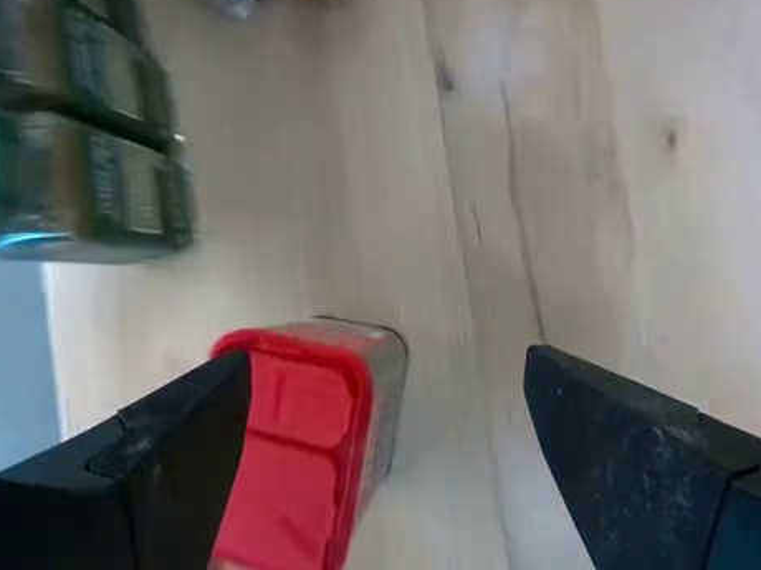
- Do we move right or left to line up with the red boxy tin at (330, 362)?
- Left.
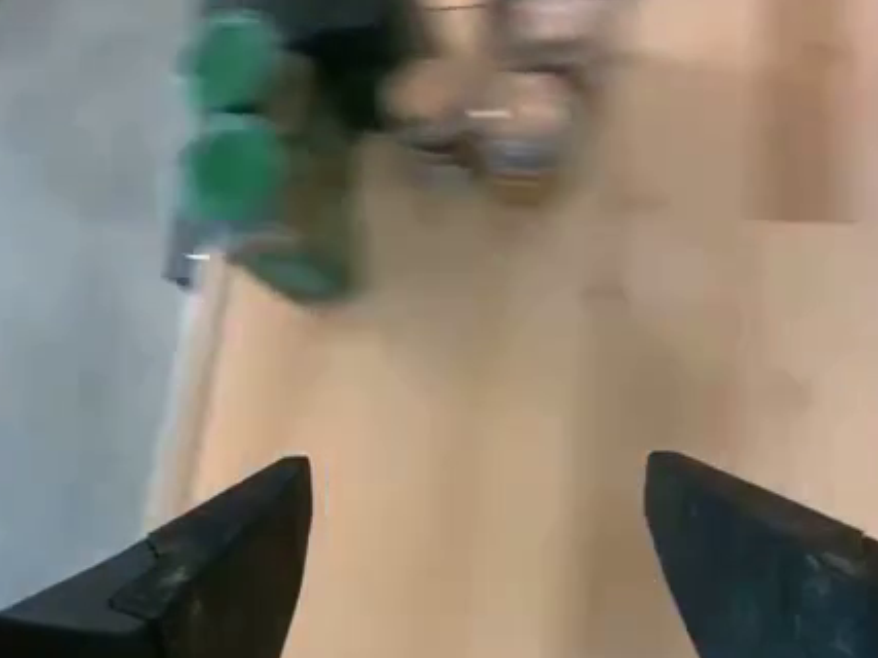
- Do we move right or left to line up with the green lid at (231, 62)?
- Left.
